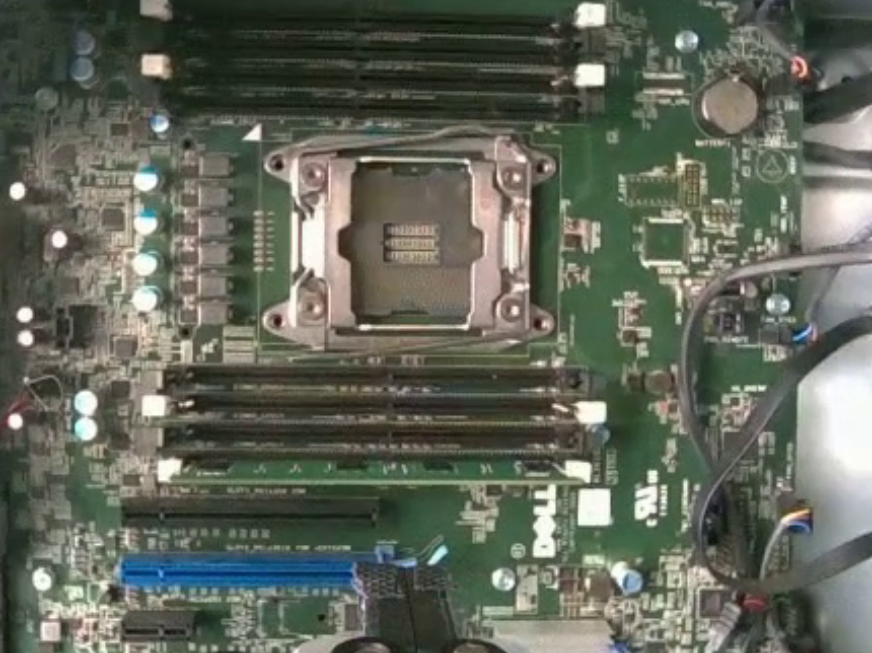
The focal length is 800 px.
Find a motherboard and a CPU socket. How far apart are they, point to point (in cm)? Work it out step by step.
Motherboard: pixel (355, 254), depth ≈ 28.2 cm
CPU socket: pixel (410, 226), depth ≈ 28.4 cm
Offset in the image plane ≈ 2.2 cm
Depth offset = 28.4 - 28.2 = 0.2 cm
Distance = √(offset in the image plane² + depth offset²) = √(2.2² + 0.2²) = 2.2 cm
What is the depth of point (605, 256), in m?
0.288
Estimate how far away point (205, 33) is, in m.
0.280
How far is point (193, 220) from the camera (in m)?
0.284
